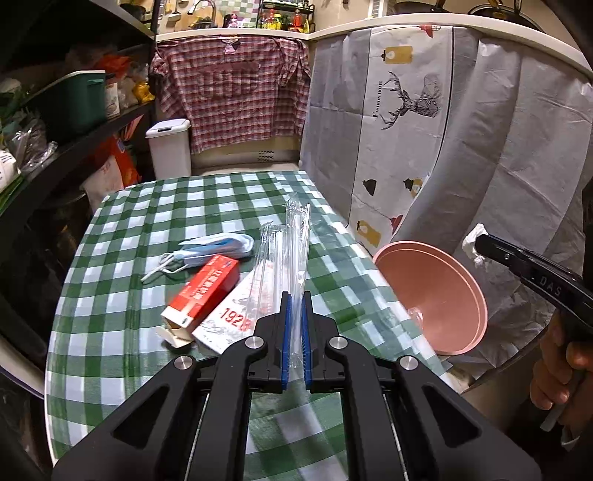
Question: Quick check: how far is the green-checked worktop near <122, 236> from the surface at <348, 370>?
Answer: roughly 38.7 centimetres

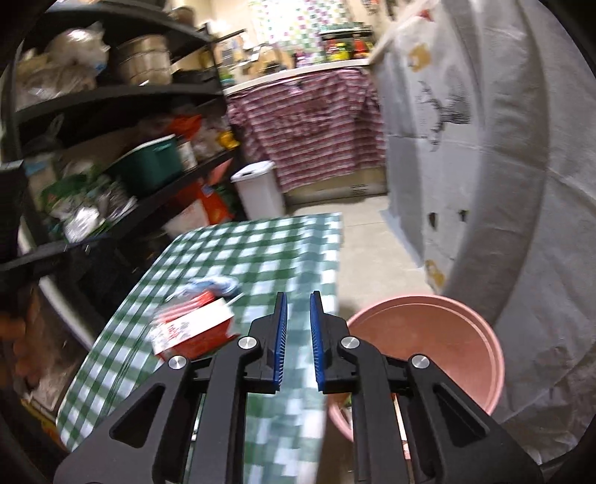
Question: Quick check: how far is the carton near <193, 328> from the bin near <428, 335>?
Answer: roughly 37.1 centimetres

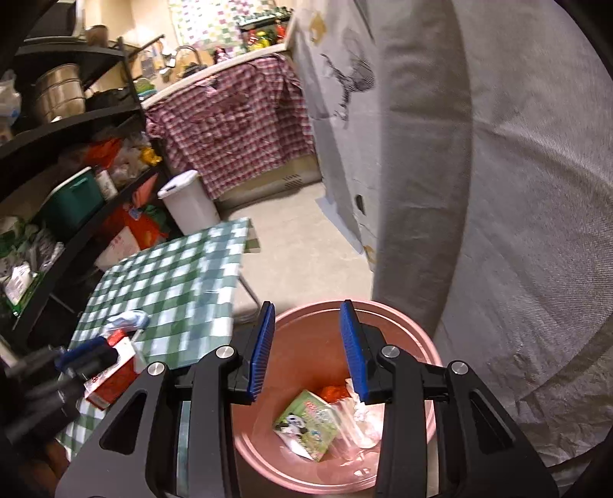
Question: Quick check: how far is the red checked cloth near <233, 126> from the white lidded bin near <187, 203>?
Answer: roughly 44.6 centimetres

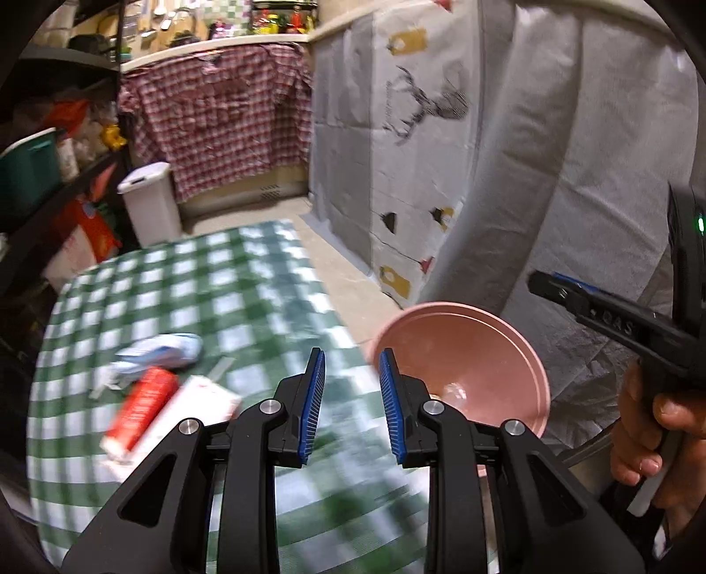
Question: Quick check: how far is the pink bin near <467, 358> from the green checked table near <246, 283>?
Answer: roughly 36.1 centimetres

